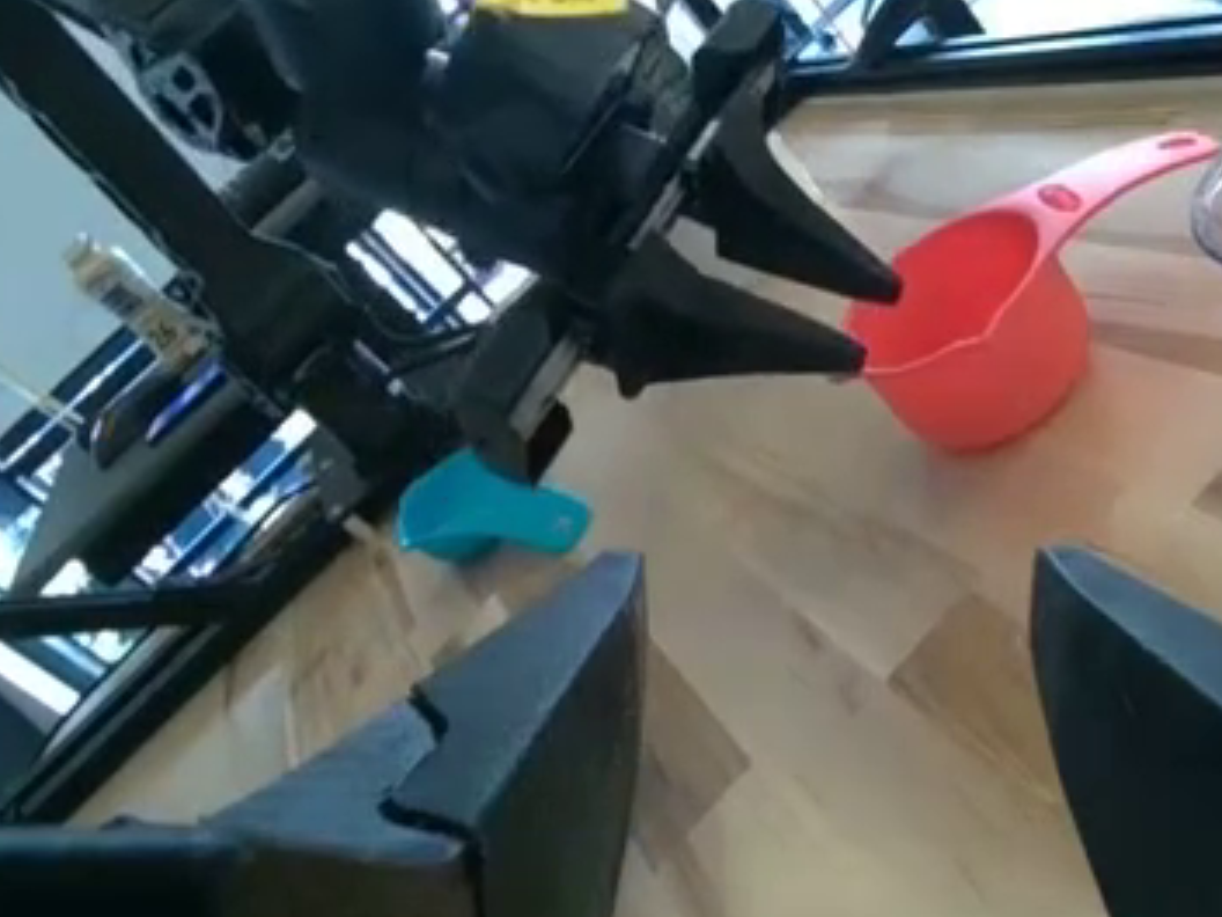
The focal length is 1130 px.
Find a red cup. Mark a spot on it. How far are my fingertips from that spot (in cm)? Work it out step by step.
Where the fingertips would meet: pixel (854, 595), depth ≈ 10.9 cm
Red cup: pixel (977, 345), depth ≈ 34.7 cm
Ahead = object depth - fingertip depth = 34.7 - 10.9 = 23.8 cm
Right of the fingertips ≈ 6.1 cm
Down from the fingertips ≈ -3.6 cm
Total distance = √(ahead² + right² + down²) = √(23.8² + 6.1² + (-3.6)²) = 24.8 cm
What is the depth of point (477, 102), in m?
0.327
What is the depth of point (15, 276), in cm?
305.3
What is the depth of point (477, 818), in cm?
5.9
